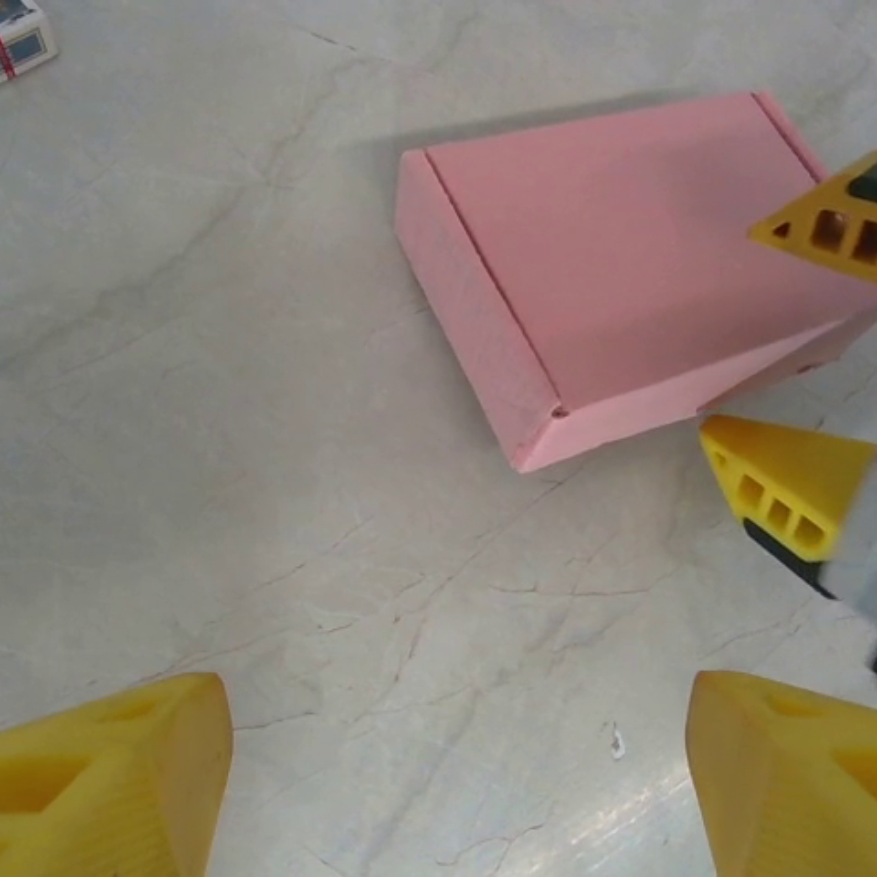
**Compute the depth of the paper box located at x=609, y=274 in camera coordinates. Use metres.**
0.225

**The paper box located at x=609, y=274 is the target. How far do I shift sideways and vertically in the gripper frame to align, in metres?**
right: 0.049 / up: 0.020

